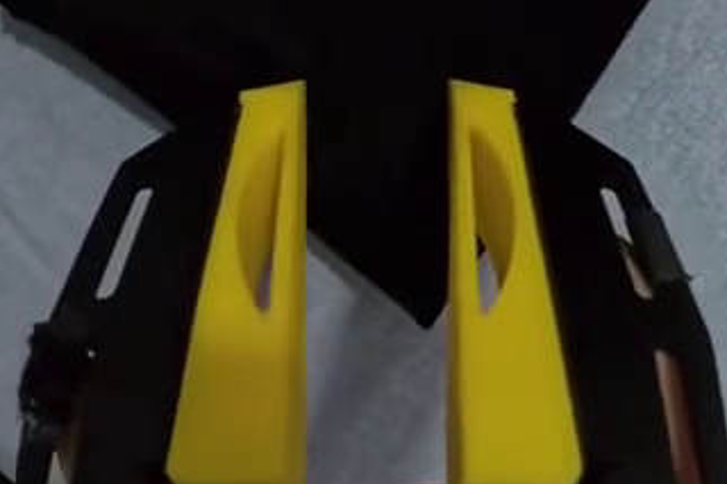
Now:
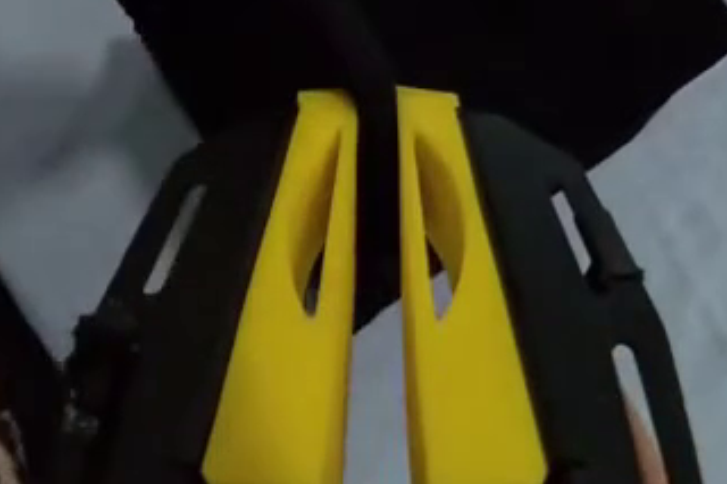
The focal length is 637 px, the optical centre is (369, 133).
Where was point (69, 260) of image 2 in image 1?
out of view
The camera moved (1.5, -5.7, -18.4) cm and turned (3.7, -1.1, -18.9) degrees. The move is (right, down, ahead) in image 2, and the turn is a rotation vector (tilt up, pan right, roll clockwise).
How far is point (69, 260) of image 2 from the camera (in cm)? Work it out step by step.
Match in image 1: out of view, so can't triangulate
Estimated depth ≈ 46.8 cm
